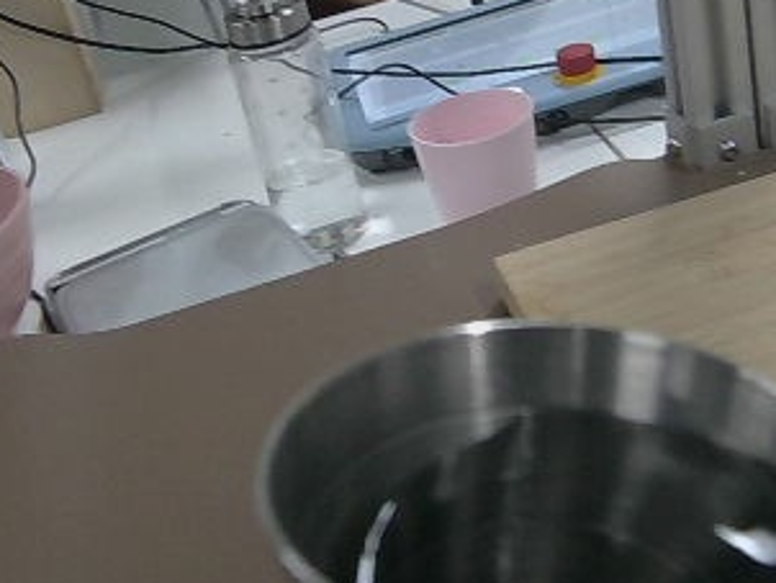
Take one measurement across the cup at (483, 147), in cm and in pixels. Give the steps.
Physical size ≈ 6.8 cm
Endpoints: (422, 168), (532, 131)
Size in the image = sqrt((532 - 422)^2 + (168 - 131)^2) = 116 px
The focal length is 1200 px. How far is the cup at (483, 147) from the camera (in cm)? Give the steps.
Distance from the camera = focal length * physical size / size in the image = 1200 * 6.8 / 116 = 70.3 cm
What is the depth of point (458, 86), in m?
0.885
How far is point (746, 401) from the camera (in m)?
0.251
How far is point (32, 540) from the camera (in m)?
0.418
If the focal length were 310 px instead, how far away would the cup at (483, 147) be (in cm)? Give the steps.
Distance from the camera = focal length * physical size / size in the image = 310 * 6.8 / 116 = 18.2 cm
